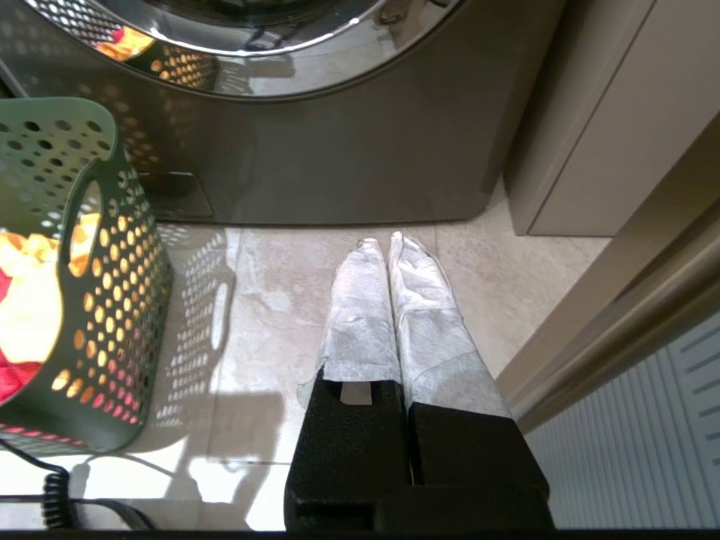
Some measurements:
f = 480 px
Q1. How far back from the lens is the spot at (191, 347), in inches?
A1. Its depth is about 28.9 inches.

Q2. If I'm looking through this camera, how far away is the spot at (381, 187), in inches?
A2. I'd estimate 29.6 inches.

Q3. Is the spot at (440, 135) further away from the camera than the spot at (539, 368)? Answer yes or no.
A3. Yes

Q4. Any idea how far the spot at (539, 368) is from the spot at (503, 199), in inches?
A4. It comes to 18.4 inches.

